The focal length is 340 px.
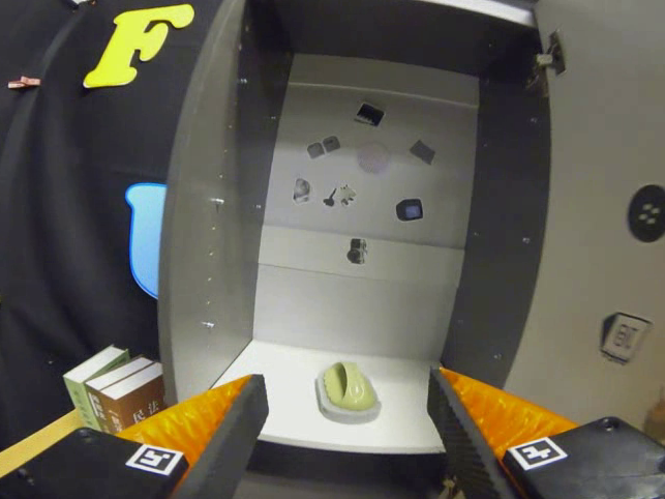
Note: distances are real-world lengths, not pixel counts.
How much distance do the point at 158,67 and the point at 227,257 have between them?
639mm

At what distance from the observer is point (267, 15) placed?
0.34 meters

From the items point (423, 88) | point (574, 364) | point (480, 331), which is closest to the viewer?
point (574, 364)

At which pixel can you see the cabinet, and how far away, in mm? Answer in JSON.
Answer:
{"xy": [215, 192], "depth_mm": 358}

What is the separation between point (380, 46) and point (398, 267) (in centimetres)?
42.1

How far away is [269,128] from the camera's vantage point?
0.50 metres

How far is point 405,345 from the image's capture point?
571 millimetres

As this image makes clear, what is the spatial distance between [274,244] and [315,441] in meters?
0.36

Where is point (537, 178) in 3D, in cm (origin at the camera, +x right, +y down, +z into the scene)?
(21.8, -8.5, 30.7)

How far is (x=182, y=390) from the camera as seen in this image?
31.4cm

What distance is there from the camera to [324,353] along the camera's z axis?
0.56 meters

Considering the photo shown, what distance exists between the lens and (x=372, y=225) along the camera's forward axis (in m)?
0.55

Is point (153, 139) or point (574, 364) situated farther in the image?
point (153, 139)

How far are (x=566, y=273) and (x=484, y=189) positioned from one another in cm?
26.9

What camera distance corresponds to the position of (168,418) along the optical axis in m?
0.10

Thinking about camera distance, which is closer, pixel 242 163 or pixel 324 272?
pixel 242 163

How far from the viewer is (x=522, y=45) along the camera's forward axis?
31.3cm

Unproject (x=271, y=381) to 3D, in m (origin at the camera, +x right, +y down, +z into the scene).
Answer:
(-0.087, 0.212, 0.438)
